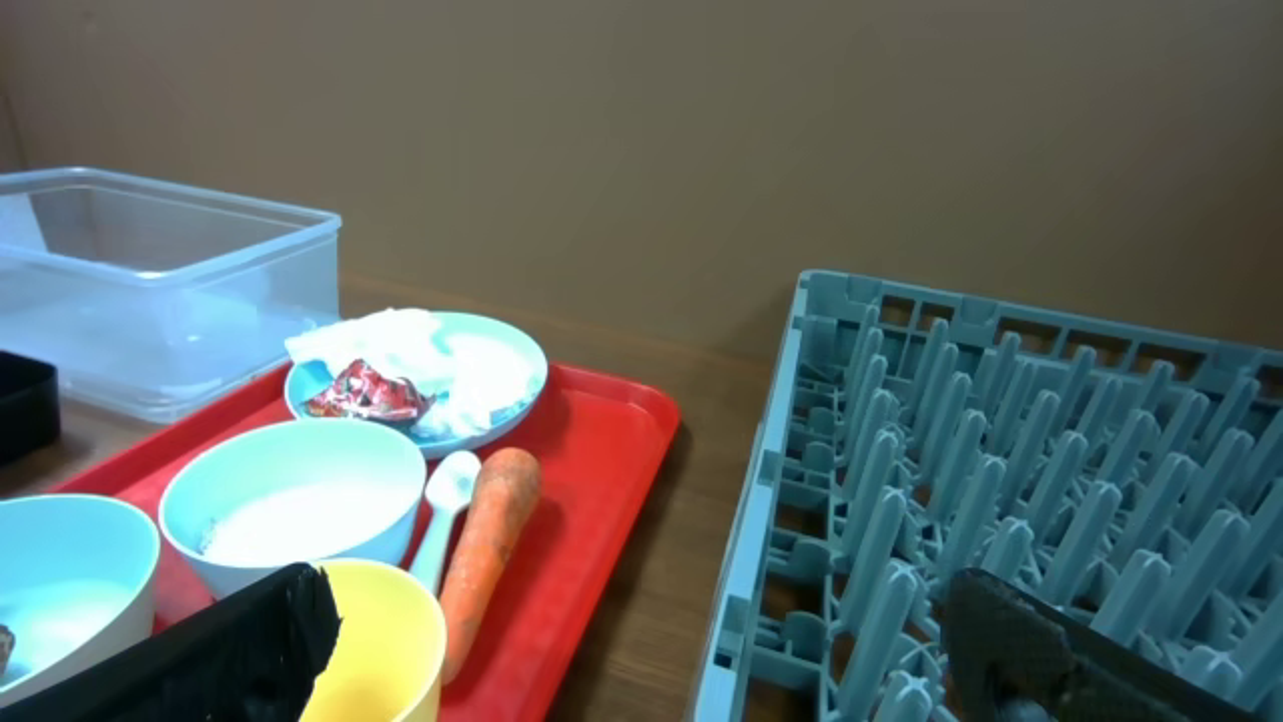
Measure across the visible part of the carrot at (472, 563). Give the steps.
Real size: about 2.7 cm
Edges: (451, 556), (502, 573)
Size in pixels = sqrt((502 - 451)^2 + (573 - 556)^2) = 54 px
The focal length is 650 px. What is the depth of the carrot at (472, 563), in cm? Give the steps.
Distance = focal length * real size / size in pixels = 650 * 2.7 / 54 = 32.5 cm
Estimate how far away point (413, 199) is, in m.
0.67
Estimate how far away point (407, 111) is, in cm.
63.2
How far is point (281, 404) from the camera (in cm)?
47.2
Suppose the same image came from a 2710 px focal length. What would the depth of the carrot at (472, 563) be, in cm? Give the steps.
Distance = focal length * real size / size in pixels = 2710 * 2.7 / 54 = 135.5 cm
